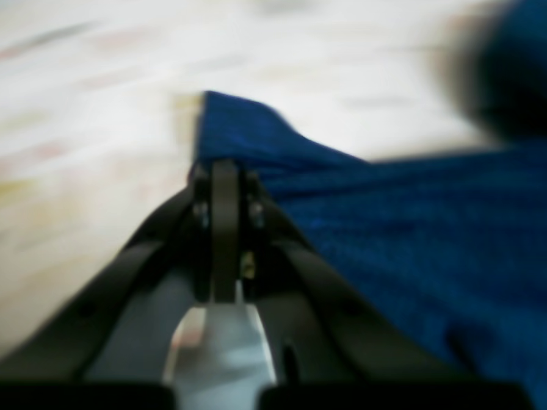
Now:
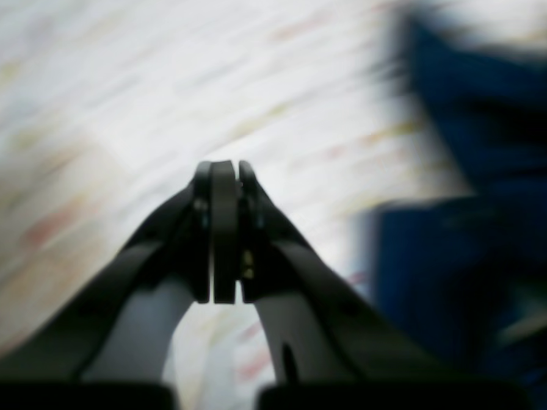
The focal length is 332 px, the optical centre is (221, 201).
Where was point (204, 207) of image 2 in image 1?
on the gripper
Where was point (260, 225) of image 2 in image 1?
on the gripper
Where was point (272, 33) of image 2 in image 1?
hidden
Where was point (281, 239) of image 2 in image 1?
on the gripper
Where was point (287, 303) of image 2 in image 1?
on the gripper
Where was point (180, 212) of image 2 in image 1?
on the gripper
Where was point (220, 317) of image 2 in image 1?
out of view
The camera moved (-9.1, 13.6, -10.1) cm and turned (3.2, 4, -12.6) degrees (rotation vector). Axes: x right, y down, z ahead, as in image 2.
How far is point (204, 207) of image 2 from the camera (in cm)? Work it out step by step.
In image 1: it moves with the camera, so can't triangulate
Estimated depth ≈ 10.0 cm
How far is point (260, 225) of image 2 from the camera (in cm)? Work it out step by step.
In image 1: it moves with the camera, so can't triangulate
Estimated depth ≈ 9.0 cm
